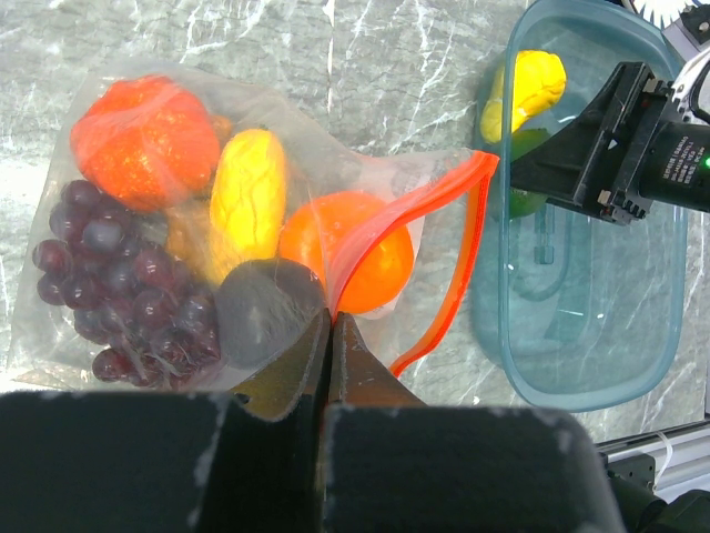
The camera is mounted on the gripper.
the spot at column 105, row 247 z distance from camera = 24.2 cm
the spot at column 230, row 149 z distance from camera = 26.0 cm
the spot at column 514, row 174 z distance from camera = 37.5 cm
